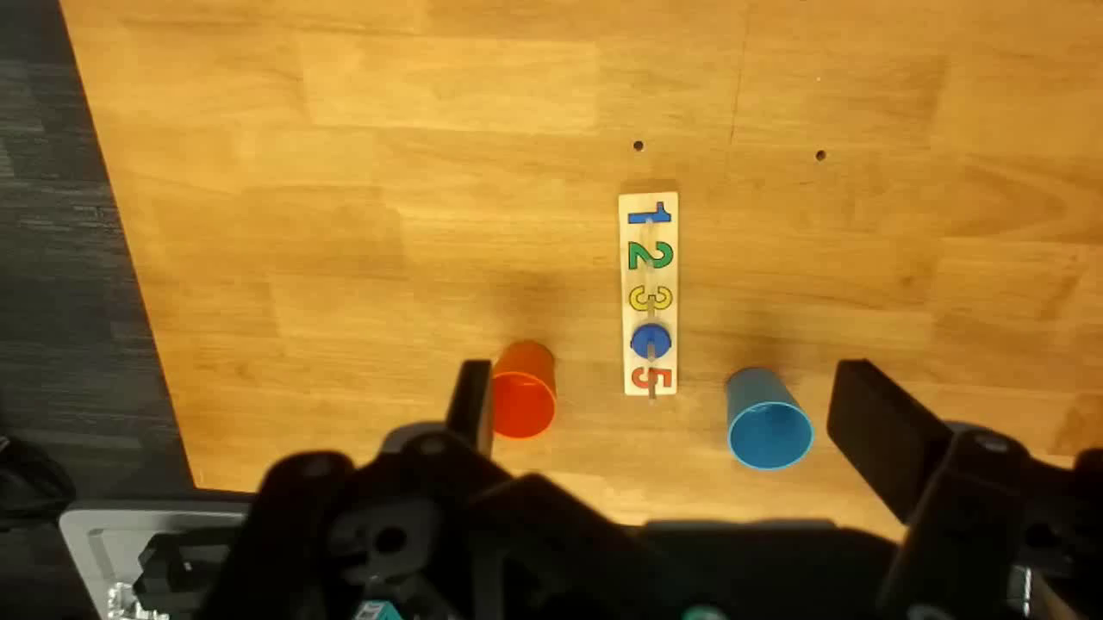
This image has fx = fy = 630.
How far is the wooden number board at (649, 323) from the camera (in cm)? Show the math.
Actual span ≈ 21.2 cm
Endpoints: (648, 190), (651, 398)
Span in the image = √((651 − 648)² + (398 − 190)²) = 208 px
Depth = focal length × actual span ÷ span in the image = 630 × 21.2 ÷ 208 = 64.2 cm
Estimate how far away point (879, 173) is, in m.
0.556
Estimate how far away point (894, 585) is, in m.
0.075
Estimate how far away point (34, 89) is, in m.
1.459
